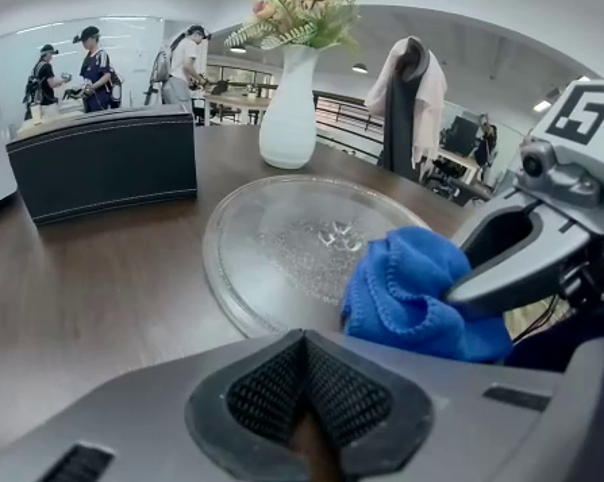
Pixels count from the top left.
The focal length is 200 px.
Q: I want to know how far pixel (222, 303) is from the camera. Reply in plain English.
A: The camera is 0.132 m from pixel (222, 303).
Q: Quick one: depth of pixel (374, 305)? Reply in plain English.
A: Around 0.108 m.
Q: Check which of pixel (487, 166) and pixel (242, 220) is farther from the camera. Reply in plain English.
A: That would be pixel (487, 166).
